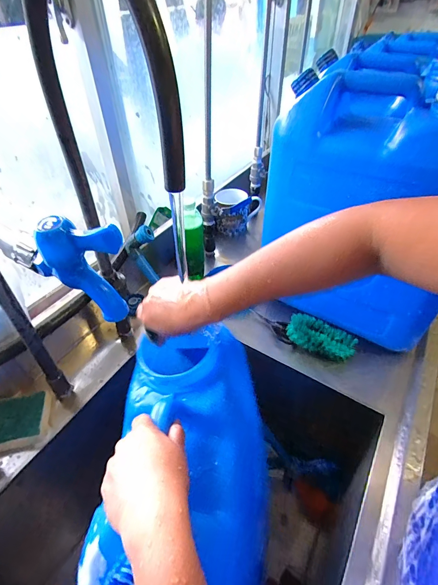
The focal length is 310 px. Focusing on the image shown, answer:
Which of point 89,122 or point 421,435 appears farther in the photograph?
point 89,122

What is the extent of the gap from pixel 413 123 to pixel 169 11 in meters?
0.57

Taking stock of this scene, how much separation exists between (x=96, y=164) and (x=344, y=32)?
4.557 feet

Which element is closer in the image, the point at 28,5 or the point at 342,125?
the point at 28,5

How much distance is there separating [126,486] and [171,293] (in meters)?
0.21

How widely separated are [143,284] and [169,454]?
469mm

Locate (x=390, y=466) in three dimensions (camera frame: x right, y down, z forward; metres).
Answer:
(0.240, 0.243, 0.462)

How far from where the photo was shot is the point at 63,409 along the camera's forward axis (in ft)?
1.88

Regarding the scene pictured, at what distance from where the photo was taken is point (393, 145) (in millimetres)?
397

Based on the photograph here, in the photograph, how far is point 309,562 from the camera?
0.66 metres

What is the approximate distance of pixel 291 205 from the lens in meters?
0.51

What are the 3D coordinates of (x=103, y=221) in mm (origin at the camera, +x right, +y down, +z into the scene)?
(-273, -170, 724)

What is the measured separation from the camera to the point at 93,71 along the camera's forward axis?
0.54 meters

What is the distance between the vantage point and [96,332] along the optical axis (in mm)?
668

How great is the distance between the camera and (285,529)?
2.316ft

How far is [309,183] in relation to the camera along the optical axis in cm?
45.9

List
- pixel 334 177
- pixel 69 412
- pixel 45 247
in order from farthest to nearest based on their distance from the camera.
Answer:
pixel 69 412, pixel 334 177, pixel 45 247

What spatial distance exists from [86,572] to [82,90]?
69.7cm

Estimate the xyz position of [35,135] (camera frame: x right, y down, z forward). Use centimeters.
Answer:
(-33.0, -28.3, 54.1)

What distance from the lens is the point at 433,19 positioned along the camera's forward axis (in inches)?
52.64

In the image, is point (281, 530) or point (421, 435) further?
point (281, 530)

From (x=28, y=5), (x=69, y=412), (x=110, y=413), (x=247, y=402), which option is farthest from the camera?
(x=110, y=413)

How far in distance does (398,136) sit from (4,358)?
2.057ft
